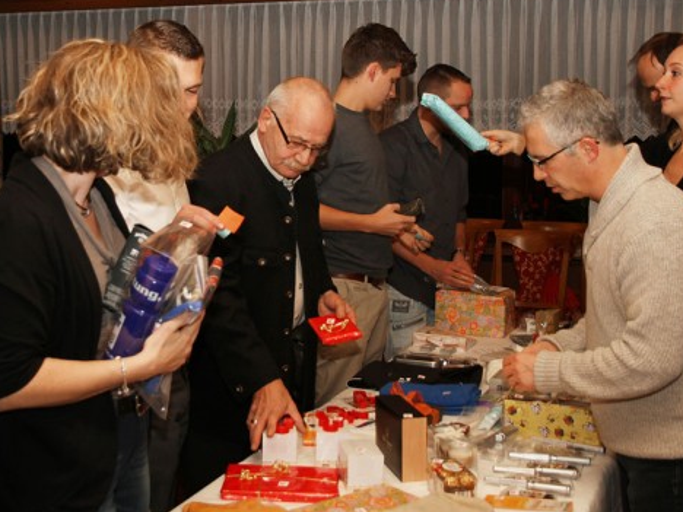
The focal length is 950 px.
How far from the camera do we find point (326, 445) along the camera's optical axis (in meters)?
2.27

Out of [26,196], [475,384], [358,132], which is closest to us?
[26,196]

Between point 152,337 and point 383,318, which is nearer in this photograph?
point 152,337

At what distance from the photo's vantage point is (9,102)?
6.38m

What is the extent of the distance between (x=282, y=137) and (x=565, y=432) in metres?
1.11

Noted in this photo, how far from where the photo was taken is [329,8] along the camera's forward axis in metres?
5.63

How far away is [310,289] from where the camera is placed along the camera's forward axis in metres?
2.93

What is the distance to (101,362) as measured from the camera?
5.41ft

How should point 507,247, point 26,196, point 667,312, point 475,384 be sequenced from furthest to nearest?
point 507,247, point 475,384, point 667,312, point 26,196

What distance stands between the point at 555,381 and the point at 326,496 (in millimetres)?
580

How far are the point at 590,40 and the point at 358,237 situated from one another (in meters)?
2.32

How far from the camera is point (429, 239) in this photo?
380cm

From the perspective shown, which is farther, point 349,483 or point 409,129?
point 409,129

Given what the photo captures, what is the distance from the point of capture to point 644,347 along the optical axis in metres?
1.98

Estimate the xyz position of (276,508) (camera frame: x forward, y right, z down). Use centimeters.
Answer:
(189, -13, 50)

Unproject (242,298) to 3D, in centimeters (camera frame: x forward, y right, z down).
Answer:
(262, -27, 12)

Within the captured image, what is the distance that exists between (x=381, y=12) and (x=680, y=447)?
12.9ft

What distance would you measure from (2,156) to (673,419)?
533 centimetres

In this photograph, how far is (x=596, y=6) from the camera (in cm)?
528

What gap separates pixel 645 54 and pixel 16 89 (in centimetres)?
420

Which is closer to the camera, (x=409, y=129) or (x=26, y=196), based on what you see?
(x=26, y=196)

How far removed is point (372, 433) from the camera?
8.28 feet

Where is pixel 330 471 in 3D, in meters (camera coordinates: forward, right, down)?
(2.14, -0.02, 0.49)
